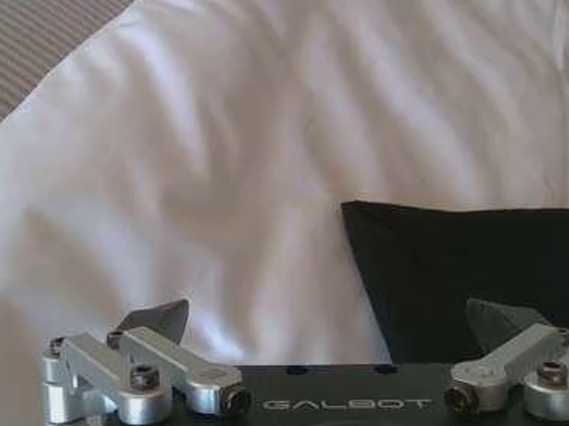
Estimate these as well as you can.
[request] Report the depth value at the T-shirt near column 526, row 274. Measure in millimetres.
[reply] 337
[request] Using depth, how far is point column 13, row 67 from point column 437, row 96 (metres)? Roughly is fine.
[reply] 0.34
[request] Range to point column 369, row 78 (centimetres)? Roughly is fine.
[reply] 40
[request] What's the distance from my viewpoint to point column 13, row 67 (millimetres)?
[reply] 498
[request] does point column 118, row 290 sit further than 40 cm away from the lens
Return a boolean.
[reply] False
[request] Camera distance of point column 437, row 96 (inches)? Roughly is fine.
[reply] 16
